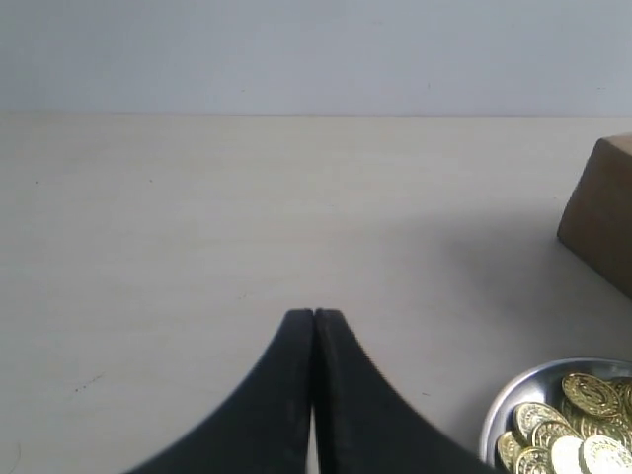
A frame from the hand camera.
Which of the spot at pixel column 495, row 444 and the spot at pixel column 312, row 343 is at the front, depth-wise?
The spot at pixel column 312, row 343
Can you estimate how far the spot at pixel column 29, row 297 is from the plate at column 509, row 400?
33.9 cm
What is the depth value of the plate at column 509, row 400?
29.3 cm
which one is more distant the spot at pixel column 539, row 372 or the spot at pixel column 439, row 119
The spot at pixel column 439, row 119
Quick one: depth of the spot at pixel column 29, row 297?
36.5 cm
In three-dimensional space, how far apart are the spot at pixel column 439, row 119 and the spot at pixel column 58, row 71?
49.5 cm
